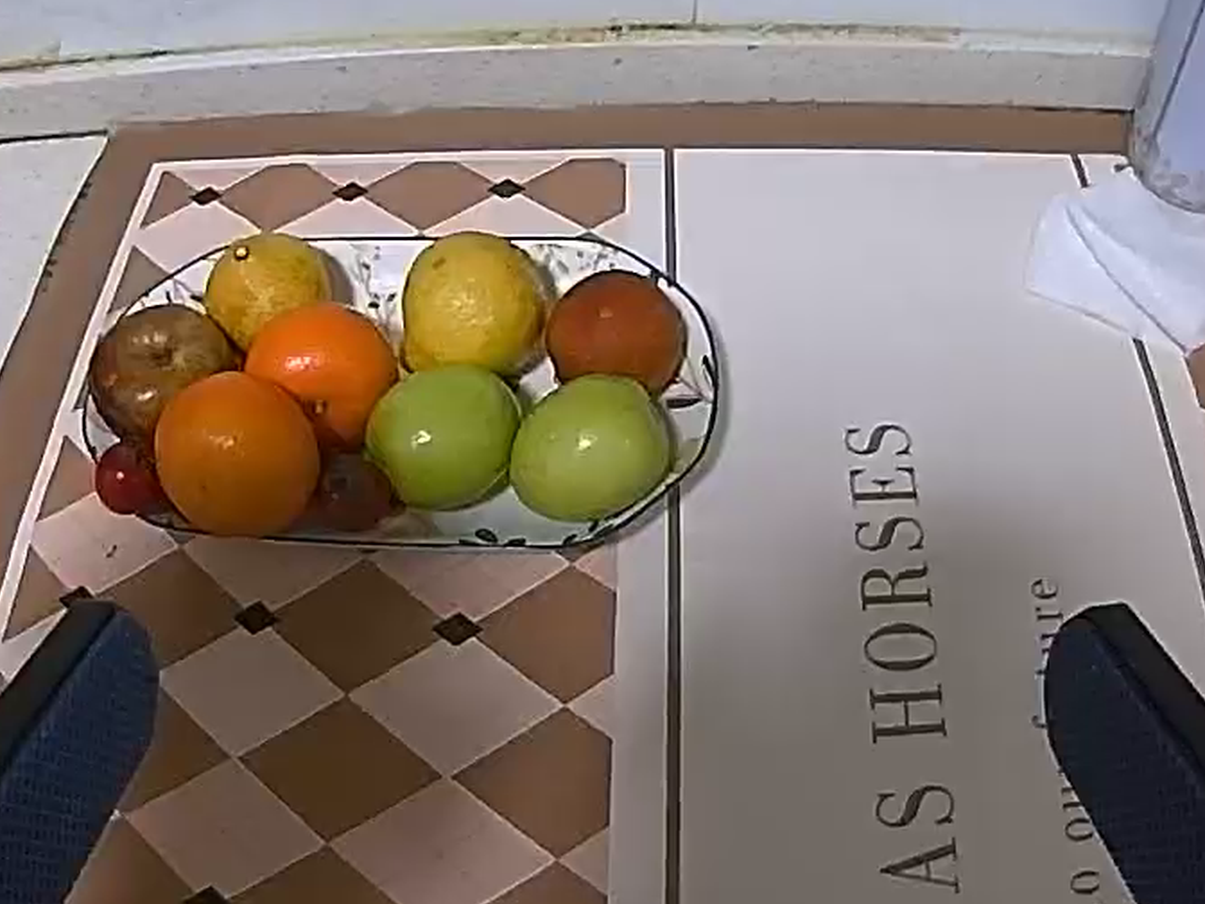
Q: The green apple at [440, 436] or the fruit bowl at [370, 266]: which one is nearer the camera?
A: the green apple
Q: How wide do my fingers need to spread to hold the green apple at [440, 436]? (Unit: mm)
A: around 57 mm
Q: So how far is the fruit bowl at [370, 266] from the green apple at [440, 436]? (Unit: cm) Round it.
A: around 13 cm
